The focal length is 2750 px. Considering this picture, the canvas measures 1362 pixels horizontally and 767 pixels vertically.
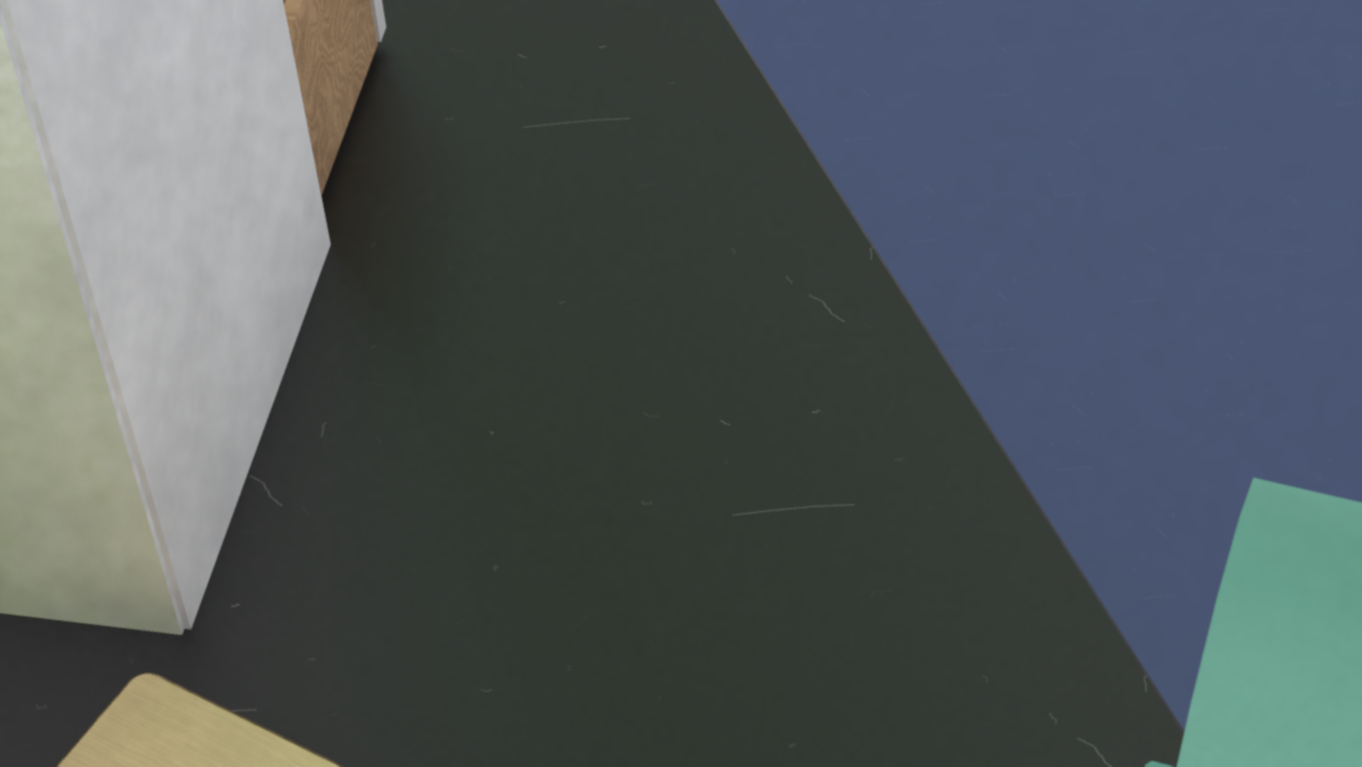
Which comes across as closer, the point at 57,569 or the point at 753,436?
the point at 57,569

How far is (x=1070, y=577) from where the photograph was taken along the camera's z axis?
1.216 meters

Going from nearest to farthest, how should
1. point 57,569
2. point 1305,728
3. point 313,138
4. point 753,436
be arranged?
point 1305,728, point 57,569, point 753,436, point 313,138

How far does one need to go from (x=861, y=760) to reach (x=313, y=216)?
39.5cm

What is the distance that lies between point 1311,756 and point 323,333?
31.46 inches

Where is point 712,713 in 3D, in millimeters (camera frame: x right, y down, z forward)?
(14, 141, 1176)

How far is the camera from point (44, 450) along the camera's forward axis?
1.132 metres

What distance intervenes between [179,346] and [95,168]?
0.440ft

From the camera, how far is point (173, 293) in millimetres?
1150

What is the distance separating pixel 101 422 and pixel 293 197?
22.4cm

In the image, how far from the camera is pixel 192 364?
118.3 cm

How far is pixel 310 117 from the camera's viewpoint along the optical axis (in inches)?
53.45

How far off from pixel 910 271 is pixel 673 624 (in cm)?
146.9

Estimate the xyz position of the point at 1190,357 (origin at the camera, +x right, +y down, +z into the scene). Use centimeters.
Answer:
(47.3, -2.4, 255.5)

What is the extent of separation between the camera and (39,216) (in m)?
1.024

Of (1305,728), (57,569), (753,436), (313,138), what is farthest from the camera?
(313,138)

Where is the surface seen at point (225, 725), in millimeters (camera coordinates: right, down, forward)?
(-193, 145, 1167)

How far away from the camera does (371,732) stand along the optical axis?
117.7cm

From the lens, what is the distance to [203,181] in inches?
46.19

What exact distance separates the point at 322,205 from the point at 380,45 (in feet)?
0.502

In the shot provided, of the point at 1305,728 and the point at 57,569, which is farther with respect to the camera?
the point at 57,569

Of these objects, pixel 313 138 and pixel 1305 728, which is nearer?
pixel 1305 728

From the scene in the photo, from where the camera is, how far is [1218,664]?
0.614 meters
